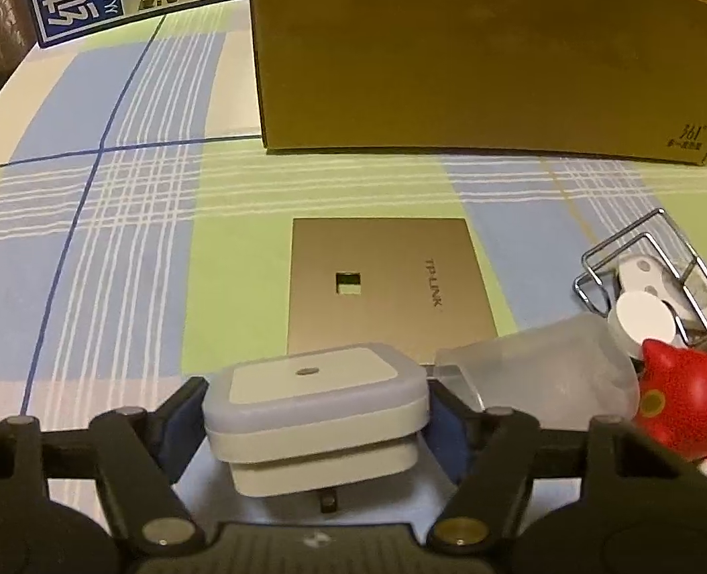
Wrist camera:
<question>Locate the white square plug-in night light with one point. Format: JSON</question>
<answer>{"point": [316, 412]}</answer>
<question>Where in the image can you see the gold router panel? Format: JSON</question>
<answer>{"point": [390, 283]}</answer>
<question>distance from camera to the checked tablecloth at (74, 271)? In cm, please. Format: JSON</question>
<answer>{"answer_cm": 22.7}</answer>
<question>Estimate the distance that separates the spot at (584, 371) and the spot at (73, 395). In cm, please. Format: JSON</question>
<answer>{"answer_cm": 20.5}</answer>
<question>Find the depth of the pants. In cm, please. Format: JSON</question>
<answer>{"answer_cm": null}</answer>
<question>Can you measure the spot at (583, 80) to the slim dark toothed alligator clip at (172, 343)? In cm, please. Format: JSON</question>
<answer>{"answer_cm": null}</answer>
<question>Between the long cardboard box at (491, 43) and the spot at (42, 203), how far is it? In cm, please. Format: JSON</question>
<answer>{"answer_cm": 27.7}</answer>
